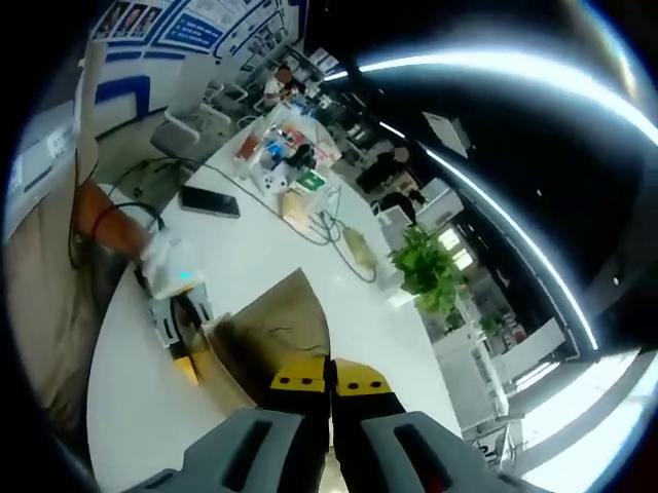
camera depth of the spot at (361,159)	5.696 m
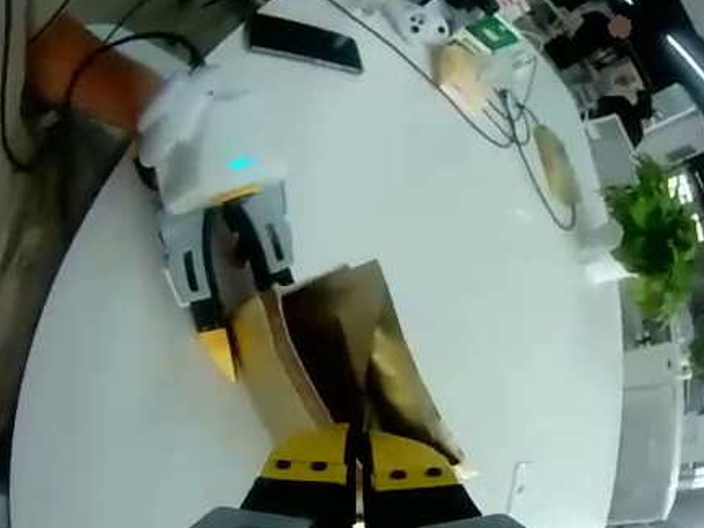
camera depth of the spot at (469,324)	0.410 m
